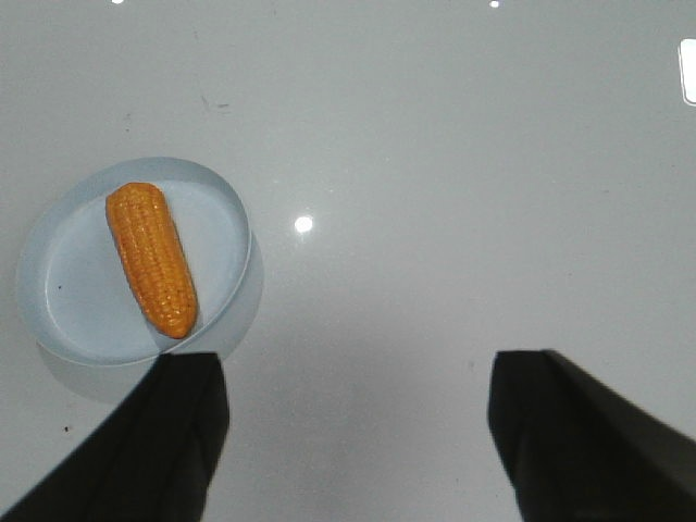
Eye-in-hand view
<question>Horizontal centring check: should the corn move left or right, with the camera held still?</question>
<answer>Right</answer>
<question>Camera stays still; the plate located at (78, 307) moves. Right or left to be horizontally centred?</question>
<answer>Right</answer>
